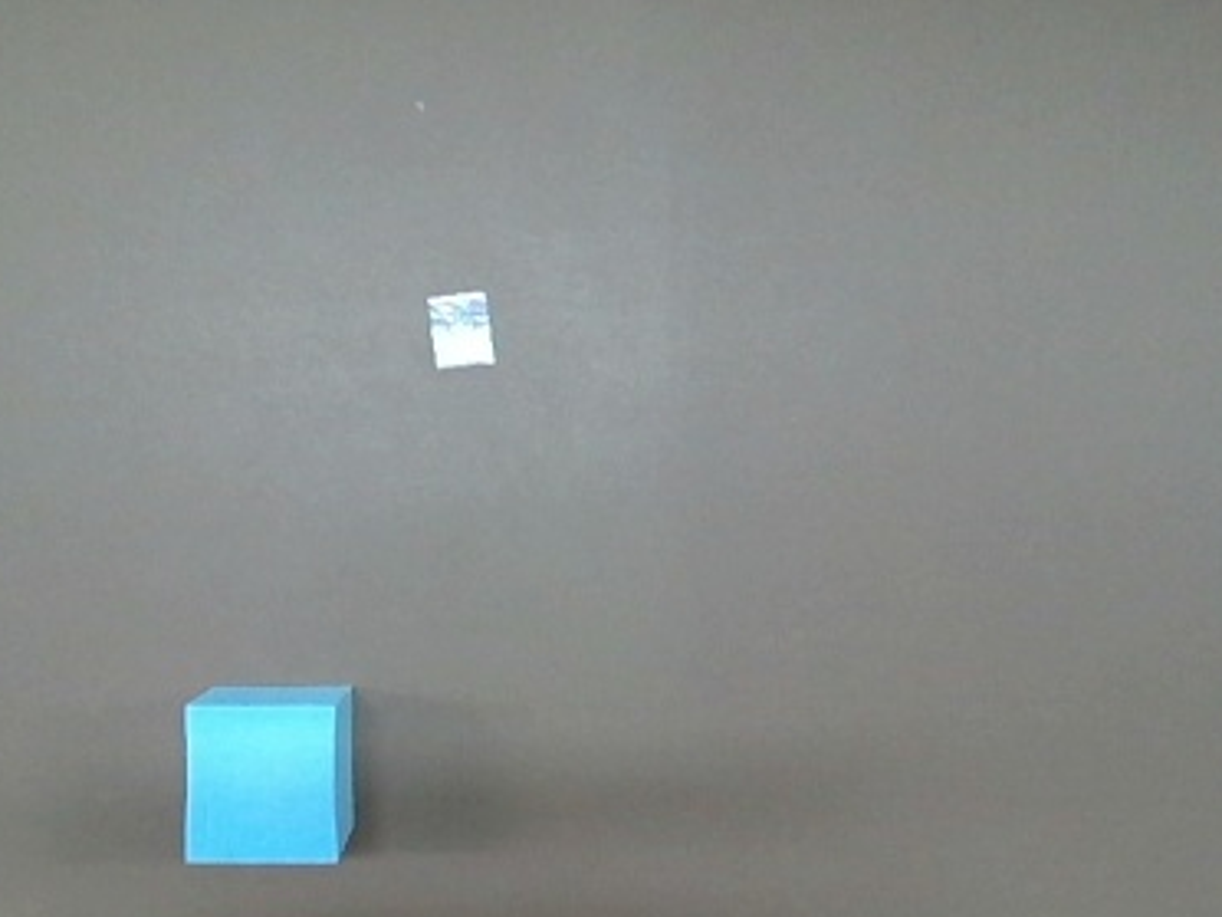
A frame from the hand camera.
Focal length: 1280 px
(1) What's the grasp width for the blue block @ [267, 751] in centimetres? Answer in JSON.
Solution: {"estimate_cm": 6.1}
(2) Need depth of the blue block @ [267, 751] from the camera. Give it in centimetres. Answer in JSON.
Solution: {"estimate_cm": 48.4}
